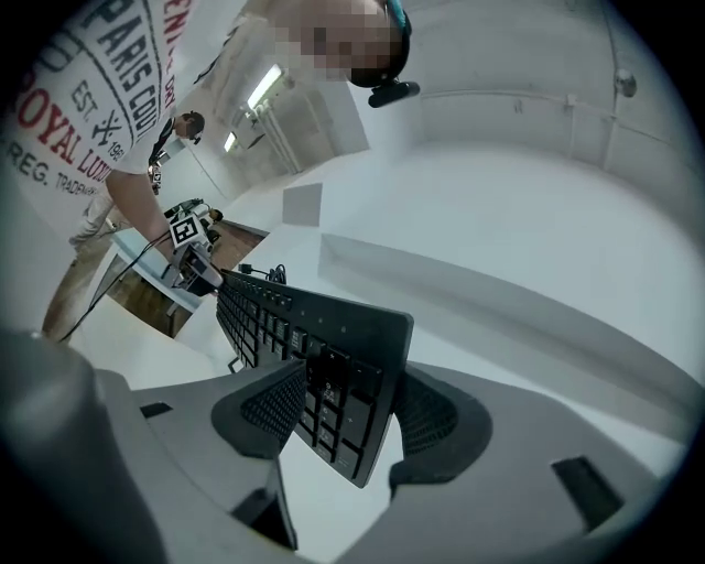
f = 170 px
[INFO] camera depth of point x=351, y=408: 9.2 cm
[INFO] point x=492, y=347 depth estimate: 37.6 cm
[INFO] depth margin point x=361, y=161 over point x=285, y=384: 75.3 cm
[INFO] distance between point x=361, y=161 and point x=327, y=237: 54.2 cm
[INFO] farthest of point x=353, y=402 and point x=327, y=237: point x=327, y=237
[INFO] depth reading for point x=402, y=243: 50.5 cm
